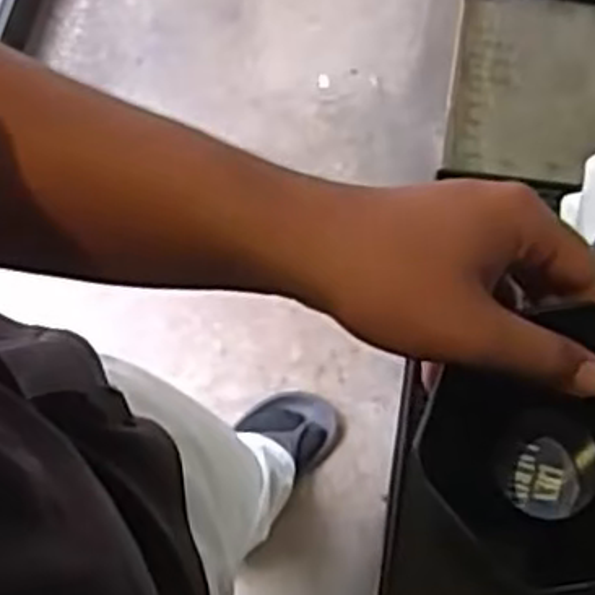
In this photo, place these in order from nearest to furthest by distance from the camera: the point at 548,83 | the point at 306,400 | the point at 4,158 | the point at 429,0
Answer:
the point at 4,158, the point at 548,83, the point at 306,400, the point at 429,0

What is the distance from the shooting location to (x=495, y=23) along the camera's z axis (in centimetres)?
65.6

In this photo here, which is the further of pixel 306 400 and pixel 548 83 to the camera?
pixel 306 400

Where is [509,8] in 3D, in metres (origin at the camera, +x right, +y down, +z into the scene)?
(0.140, -0.191, 0.658)

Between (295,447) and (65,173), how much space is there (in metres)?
1.04

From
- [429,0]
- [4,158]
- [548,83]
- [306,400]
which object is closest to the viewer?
[4,158]

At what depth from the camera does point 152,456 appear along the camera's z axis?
1.886 feet

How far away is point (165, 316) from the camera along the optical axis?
1477 mm

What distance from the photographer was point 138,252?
1.283 feet

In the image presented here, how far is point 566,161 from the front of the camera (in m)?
0.61

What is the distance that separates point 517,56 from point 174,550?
1.191ft

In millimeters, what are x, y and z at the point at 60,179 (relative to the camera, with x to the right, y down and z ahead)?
(-84, -42, 369)

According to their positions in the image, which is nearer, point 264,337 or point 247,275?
point 247,275

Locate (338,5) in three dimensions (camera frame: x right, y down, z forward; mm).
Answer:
(69, -486, 1676)

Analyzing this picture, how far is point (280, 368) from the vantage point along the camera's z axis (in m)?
1.44

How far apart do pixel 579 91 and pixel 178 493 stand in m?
0.34

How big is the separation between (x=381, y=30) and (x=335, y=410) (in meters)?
0.64

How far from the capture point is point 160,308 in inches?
58.28

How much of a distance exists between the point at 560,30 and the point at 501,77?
0.05 meters

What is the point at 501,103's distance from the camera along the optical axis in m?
0.63

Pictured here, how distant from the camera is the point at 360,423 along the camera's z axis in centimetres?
144.0

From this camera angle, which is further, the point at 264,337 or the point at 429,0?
the point at 429,0

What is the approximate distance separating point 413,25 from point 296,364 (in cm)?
59.6
